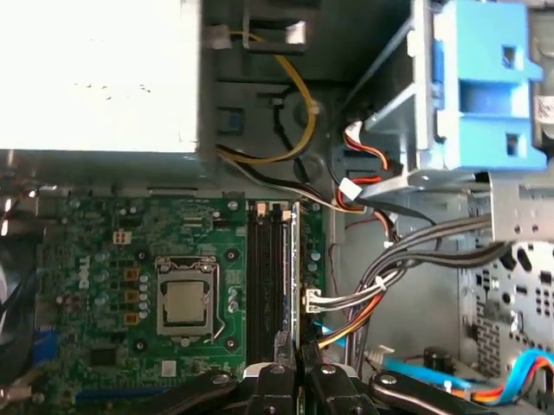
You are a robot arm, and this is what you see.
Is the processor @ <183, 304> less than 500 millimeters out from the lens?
yes

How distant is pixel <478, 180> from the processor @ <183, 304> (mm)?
about 232 millimeters

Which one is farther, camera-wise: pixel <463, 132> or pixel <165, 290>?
pixel <165, 290>

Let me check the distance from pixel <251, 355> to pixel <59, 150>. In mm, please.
about 225 millimeters

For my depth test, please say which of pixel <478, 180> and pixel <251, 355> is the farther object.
pixel <251, 355>

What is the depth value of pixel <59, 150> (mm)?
about 154 millimeters

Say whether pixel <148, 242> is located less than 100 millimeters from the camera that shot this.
no

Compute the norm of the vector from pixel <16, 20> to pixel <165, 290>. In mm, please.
about 203 millimeters

